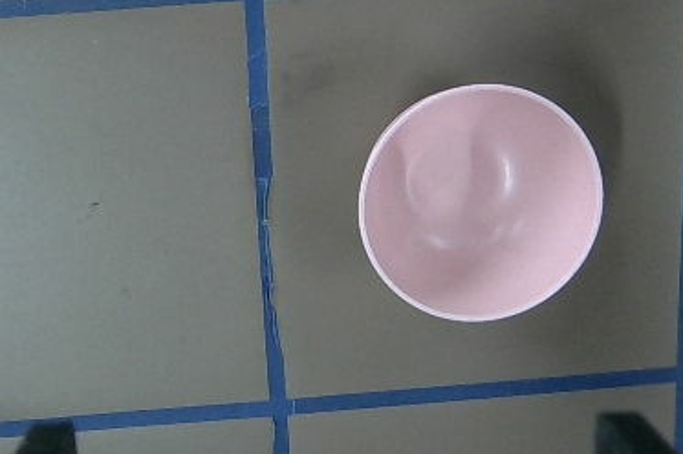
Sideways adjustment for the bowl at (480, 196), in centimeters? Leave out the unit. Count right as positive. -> 10.2
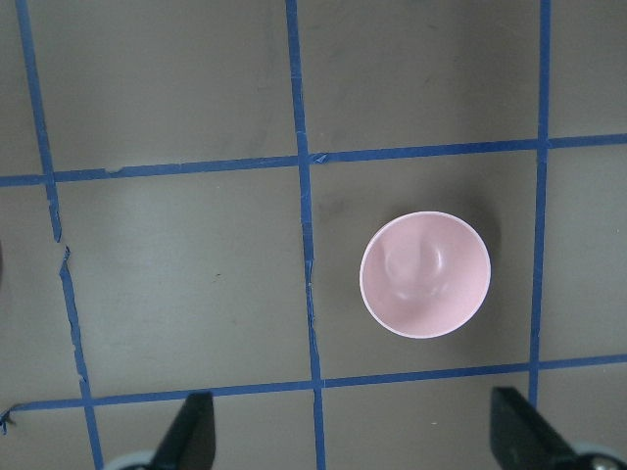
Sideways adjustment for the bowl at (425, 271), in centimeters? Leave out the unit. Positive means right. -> 9.7
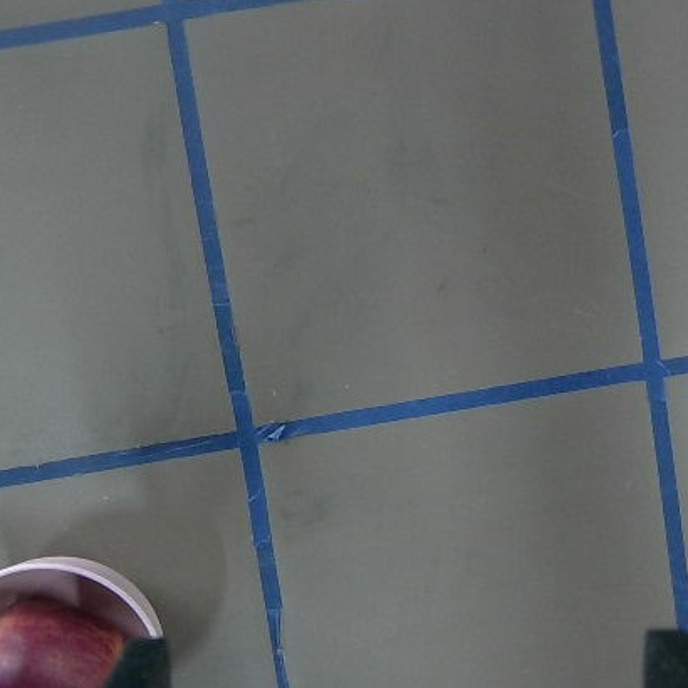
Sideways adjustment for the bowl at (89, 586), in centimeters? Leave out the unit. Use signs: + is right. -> -15.4
